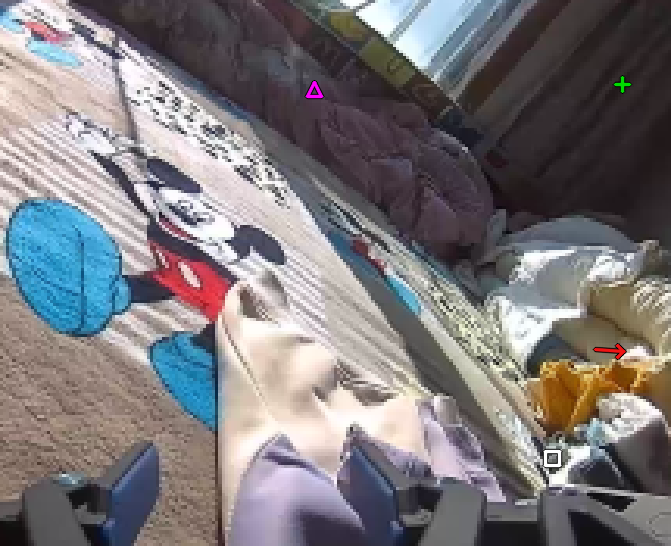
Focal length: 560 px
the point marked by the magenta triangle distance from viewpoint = 58 in
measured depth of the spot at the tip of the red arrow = 39 in
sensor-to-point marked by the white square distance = 27 in
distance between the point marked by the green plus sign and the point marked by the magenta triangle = 47 in
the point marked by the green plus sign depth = 71 in
